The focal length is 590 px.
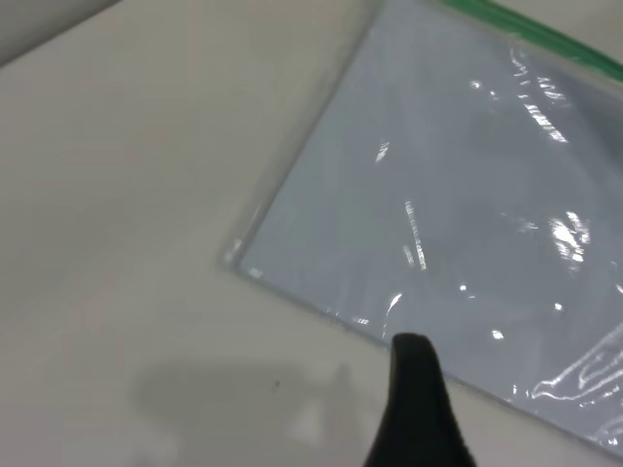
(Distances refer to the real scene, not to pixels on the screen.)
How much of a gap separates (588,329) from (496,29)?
8.47 inches

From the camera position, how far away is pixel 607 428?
366mm

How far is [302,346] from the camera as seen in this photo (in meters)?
0.36

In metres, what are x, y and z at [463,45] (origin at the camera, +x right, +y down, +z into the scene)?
(0.102, -0.137, 0.421)

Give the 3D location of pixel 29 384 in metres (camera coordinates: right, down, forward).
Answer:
(-0.163, 0.082, 0.342)

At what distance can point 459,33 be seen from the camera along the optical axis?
0.42 m

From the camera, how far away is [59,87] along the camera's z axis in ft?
1.28

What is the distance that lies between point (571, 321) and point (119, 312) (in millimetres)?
279

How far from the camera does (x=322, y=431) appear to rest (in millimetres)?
350

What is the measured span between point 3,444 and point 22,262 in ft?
0.34

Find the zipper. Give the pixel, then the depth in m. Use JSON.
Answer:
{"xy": [545, 35], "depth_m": 0.430}

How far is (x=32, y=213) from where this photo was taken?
1.205ft

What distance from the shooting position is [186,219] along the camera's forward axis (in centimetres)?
37.5

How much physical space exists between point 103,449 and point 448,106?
30.4 centimetres

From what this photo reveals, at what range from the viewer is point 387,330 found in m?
0.37
